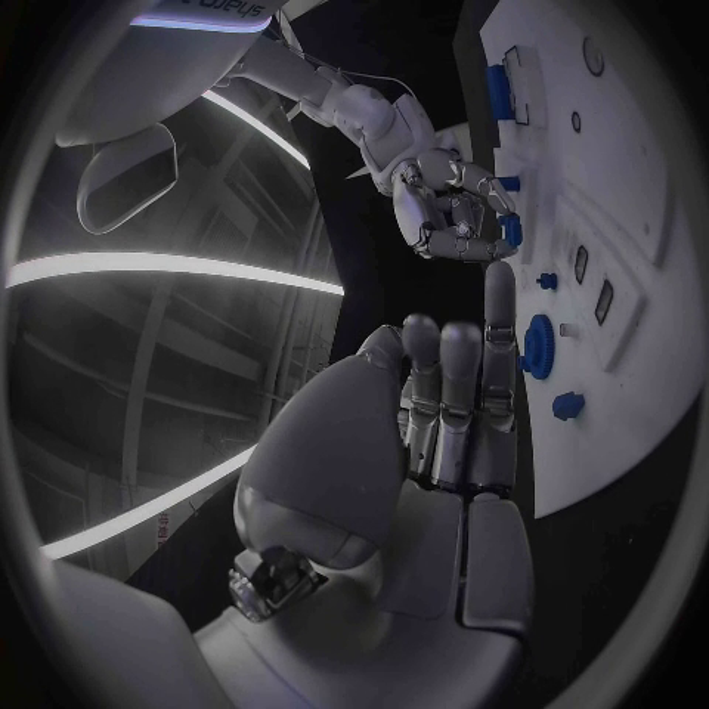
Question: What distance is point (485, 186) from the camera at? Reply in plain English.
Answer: The z-distance from the camera to point (485, 186) is 5.7 in.

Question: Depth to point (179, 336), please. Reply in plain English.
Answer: The z-distance from the camera to point (179, 336) is 60.8 in.

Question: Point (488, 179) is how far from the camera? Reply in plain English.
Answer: The distance from the camera to point (488, 179) is 5.6 in.

